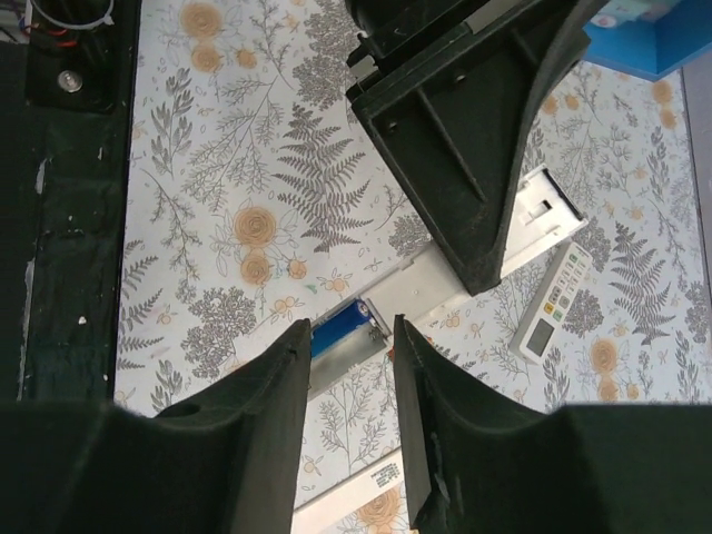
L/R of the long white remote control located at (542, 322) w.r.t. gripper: right
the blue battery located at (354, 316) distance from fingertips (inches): 1.4
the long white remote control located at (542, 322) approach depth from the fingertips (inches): 7.2
